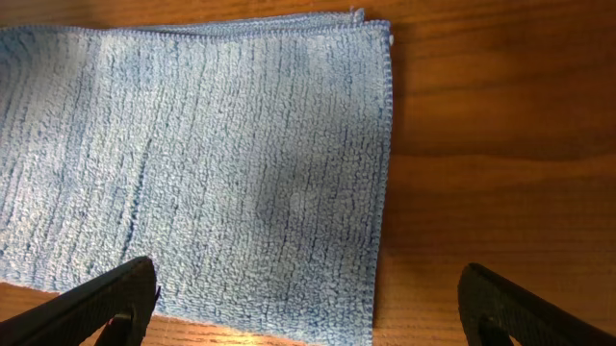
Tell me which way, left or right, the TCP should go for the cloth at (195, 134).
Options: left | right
left

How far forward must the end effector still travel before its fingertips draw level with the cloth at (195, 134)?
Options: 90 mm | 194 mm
90 mm

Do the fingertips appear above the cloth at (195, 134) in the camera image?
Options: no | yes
no

